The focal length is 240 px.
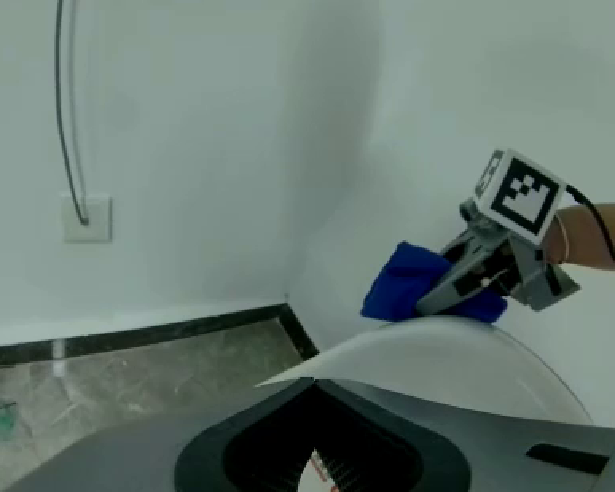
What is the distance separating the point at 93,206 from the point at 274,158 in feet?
1.191

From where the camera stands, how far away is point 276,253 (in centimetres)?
70.9

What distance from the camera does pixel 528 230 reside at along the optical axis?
0.171m

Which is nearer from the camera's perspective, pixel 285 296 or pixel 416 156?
pixel 416 156

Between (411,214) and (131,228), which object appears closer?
(131,228)

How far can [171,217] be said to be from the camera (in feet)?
1.462

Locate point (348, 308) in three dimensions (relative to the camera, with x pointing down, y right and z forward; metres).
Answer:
(0.187, 0.123, 0.701)

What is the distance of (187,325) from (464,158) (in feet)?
2.816

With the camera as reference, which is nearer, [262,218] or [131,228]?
[131,228]

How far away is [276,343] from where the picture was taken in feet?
2.753

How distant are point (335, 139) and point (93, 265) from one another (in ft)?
1.975

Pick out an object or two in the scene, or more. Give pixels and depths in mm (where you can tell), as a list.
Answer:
- cloth [407, 284]: 261 mm
- black baseboard [112, 339]: 508 mm
- thin hose [58, 48]

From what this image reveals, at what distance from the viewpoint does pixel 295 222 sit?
0.669 meters

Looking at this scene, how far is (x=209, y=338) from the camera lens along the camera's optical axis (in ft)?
2.375

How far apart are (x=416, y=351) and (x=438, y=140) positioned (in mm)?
508

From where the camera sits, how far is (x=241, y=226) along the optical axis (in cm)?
56.8

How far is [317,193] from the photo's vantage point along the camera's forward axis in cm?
64.7

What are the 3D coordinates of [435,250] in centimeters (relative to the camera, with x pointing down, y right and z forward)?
(0.8, 30.0, 52.4)
